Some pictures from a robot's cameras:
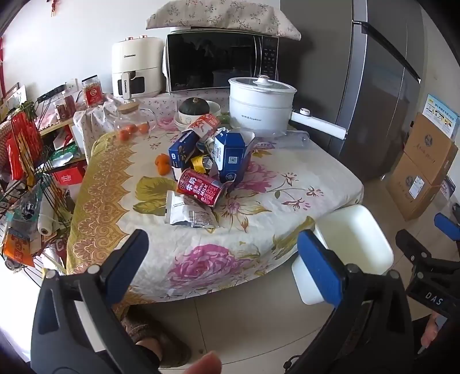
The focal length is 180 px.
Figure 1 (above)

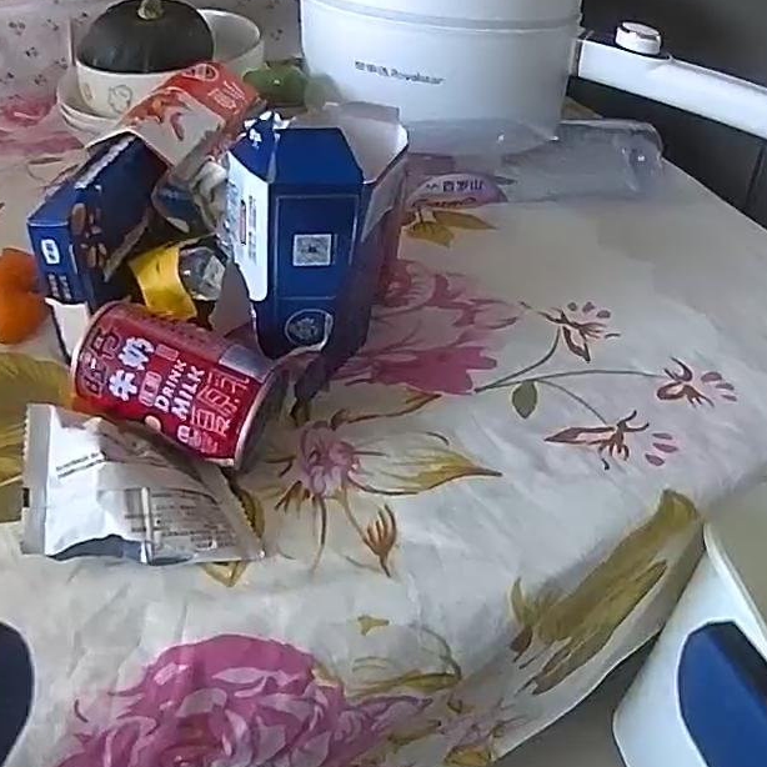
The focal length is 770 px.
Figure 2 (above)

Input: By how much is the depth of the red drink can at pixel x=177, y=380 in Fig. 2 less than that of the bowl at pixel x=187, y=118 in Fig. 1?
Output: 0.230 meters.
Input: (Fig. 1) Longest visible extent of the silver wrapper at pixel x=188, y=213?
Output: About 0.090 meters.
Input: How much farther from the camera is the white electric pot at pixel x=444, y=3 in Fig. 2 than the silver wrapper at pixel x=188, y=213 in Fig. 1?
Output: 0.148 meters.
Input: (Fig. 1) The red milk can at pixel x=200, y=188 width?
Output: About 0.049 meters.
